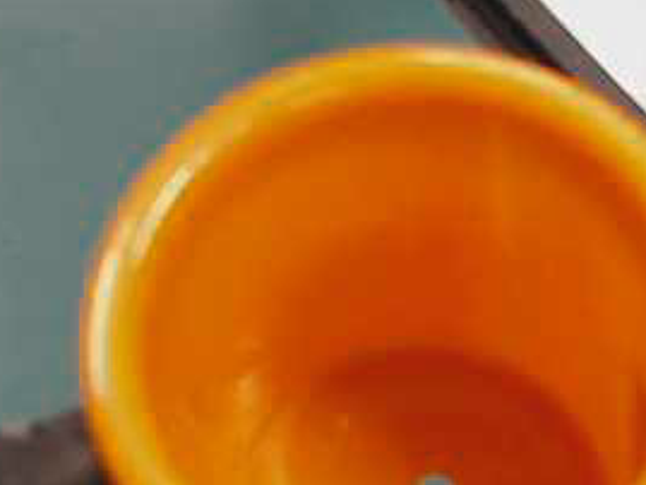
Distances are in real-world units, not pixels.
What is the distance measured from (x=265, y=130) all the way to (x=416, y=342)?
1.48 inches

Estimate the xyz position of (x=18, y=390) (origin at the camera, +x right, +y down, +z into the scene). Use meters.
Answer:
(-0.044, 0.021, 0.221)

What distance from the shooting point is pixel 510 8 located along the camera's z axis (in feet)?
0.853

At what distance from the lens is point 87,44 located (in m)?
0.248

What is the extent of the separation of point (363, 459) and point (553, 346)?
26 mm

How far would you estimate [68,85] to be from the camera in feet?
0.804

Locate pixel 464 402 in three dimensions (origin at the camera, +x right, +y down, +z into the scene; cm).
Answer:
(1.6, 1.8, 16.7)

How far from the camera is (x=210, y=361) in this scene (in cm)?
14.8

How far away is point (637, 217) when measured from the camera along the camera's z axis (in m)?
0.132

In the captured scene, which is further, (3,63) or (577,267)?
(3,63)

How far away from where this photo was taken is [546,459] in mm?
164

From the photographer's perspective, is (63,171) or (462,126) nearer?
(462,126)

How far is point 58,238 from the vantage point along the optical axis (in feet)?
0.764

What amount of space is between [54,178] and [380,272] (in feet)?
0.307

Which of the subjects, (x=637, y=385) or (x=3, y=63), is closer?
(x=637, y=385)

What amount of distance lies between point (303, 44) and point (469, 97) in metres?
0.114

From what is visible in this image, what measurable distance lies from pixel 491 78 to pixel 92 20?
5.00 inches

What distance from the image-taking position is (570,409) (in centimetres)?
16.1

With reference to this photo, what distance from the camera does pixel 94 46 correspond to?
248 mm

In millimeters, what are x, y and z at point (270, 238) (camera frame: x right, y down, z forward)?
(-5, 0, 149)

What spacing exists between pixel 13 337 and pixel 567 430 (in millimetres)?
96
